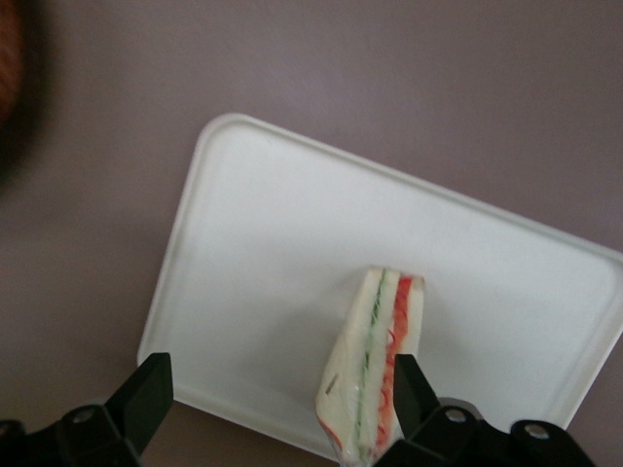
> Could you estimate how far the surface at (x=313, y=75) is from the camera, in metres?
0.302
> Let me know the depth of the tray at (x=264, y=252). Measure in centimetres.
32.9
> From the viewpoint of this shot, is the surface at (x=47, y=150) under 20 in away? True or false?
true
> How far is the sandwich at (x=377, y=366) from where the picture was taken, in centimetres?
28.2
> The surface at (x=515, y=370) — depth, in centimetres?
32.8
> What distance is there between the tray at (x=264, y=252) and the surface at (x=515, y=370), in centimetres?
24.2
